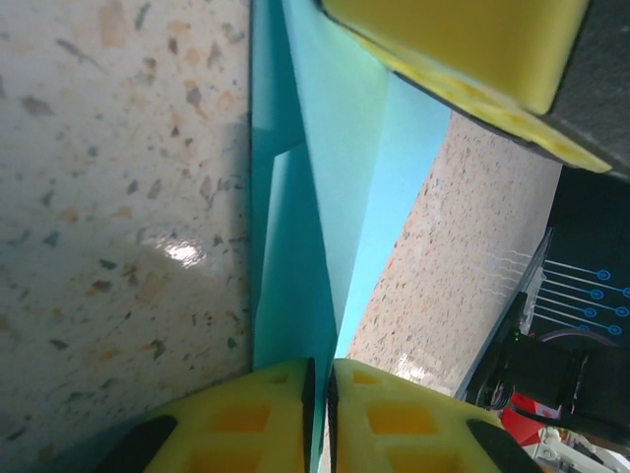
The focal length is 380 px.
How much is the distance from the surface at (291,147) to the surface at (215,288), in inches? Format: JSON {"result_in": 1.2}
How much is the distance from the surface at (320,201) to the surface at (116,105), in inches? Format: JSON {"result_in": 1.7}
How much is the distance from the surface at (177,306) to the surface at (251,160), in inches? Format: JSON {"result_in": 1.1}
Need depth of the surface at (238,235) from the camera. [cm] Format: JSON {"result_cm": 7.2}
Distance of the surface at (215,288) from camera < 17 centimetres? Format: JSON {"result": true}
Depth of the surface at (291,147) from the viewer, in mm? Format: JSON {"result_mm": 73}
